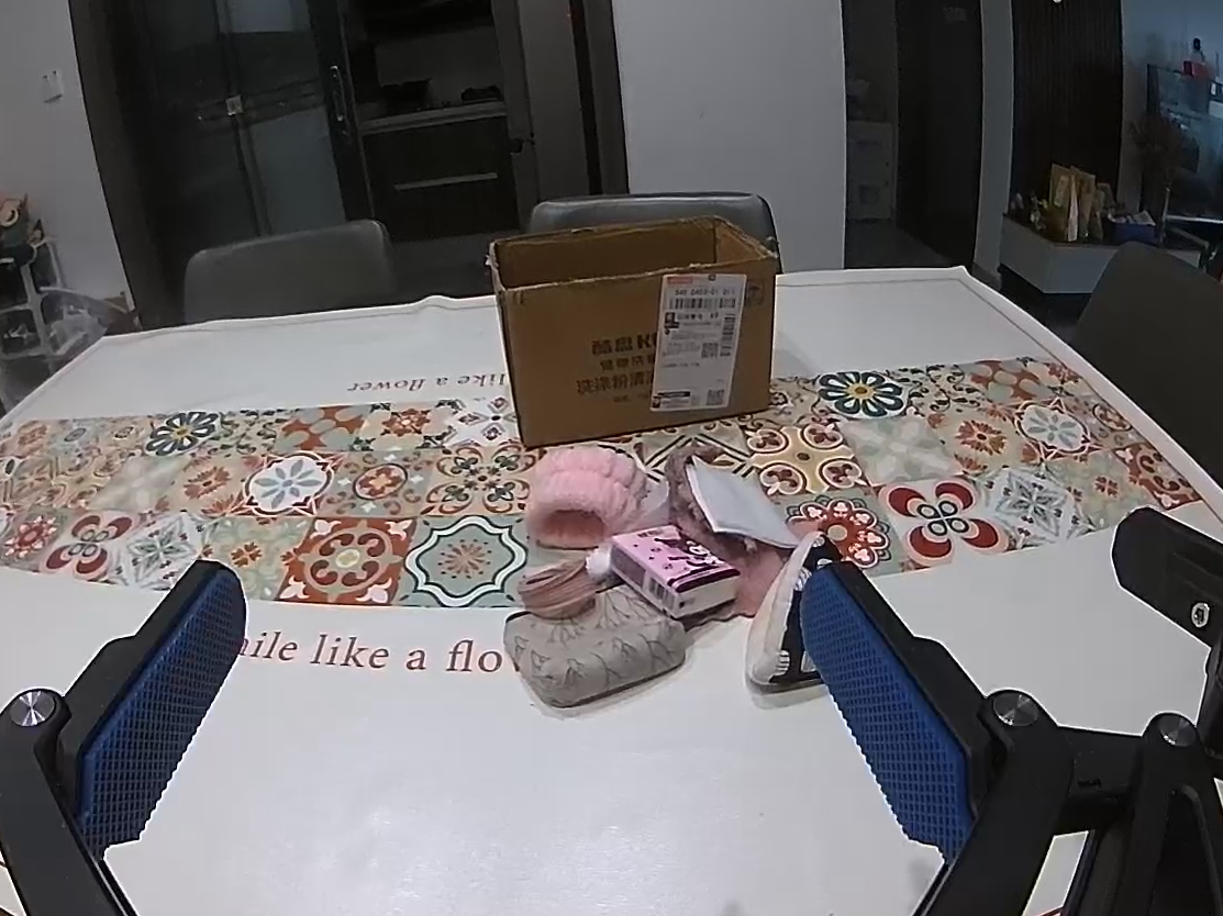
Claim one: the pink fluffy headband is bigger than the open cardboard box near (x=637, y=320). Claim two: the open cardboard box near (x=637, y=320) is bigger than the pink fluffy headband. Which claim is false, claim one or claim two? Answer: claim one
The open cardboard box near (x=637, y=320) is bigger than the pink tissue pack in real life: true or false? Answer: true
